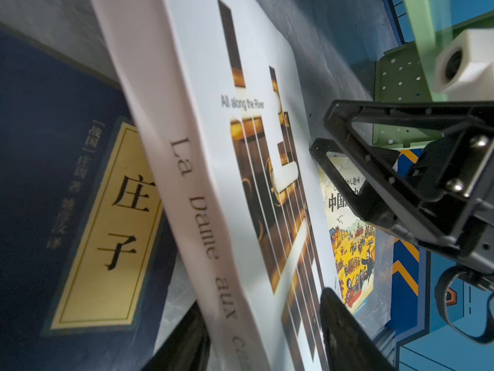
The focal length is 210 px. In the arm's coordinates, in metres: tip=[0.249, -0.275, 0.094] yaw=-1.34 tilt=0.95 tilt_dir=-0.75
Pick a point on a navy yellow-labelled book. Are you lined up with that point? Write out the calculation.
Navy yellow-labelled book: at (43, 160)
Going straight down, the gripper lands at: (269, 299)
Gap right in the picture ~ -0.068 m
Gap up in the picture ~ 0.060 m
Picture right, in the arm's axes = (cos(yaw), sin(yaw)) = (cos(-1.34), sin(-1.34)) = (0.229, -0.973)
Picture up, in the arm's axes = (-sin(yaw), cos(yaw)) = (0.973, 0.229)
Move = gap right * picture right + gap up * picture up = -0.068 * (0.229, -0.973) + 0.060 * (0.973, 0.229) = (0.043, 0.080) m
Target = tip + move = (0.249, -0.275) + (0.043, 0.080) = (0.292, -0.195) m
Distance to move = sqrt(0.043**2 + 0.080**2) = 0.091 m
Lined up (within 0.02 m)? 0.091 >= 0.02, so no
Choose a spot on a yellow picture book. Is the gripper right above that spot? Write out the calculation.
Yellow picture book: at (351, 244)
Going straight down, the gripper lands at: (269, 299)
Gap right in the picture ~ 0.263 m
Gap up in the picture ~ -0.041 m, ignoring height (the point only appears above the landing spot because of the viewpoint)
Picture right, in the arm's axes = (cos(yaw), sin(yaw)) = (cos(-1.34), sin(-1.34)) = (0.229, -0.973)
Picture up, in the arm's axes = (-sin(yaw), cos(yaw)) = (0.973, 0.229)
Move = gap right * picture right + gap up * picture up = 0.263 * (0.229, -0.973) + (-0.041) * (0.973, 0.229) = (0.020, -0.265) m
Target = tip + move = (0.249, -0.275) + (0.020, -0.265) = (0.269, -0.540) m
Distance to move = sqrt(0.020**2 + (-0.265)**2) = 0.266 m
Lined up (within 0.02 m)? 0.266 >= 0.02, so no
